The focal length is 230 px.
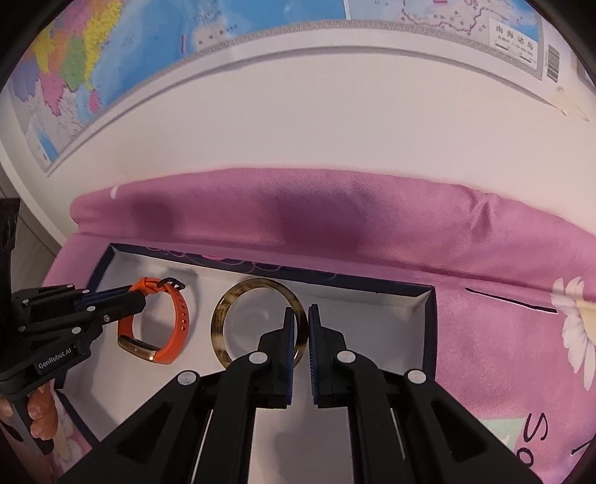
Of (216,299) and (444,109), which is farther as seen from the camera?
(216,299)

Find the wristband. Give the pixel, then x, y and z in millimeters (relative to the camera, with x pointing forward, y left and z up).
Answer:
(179, 324), at (133, 80, -45)

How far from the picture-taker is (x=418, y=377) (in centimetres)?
5.9

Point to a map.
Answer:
(112,56)

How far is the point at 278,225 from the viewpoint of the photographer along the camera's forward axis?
20.0cm

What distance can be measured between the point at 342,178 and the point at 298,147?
0.041 meters

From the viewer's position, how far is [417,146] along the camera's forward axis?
13.1 centimetres

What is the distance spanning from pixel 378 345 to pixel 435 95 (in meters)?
0.161

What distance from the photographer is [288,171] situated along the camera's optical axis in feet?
0.571

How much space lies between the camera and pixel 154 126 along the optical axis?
0.541 ft

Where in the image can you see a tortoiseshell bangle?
(224, 309)

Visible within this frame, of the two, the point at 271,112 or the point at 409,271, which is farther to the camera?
the point at 409,271

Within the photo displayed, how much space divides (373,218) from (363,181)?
0.029m

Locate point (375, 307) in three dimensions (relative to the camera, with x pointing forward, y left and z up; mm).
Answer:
(137, -48, -32)

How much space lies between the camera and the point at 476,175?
127 millimetres

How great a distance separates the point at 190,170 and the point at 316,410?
238mm

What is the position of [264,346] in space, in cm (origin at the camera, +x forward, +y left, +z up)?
(8.5, 1.4, -3.5)

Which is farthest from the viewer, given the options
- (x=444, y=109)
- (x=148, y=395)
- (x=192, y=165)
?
(x=192, y=165)

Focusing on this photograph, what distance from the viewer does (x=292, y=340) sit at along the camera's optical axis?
0.292 ft

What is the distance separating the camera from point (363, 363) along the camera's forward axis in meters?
0.068
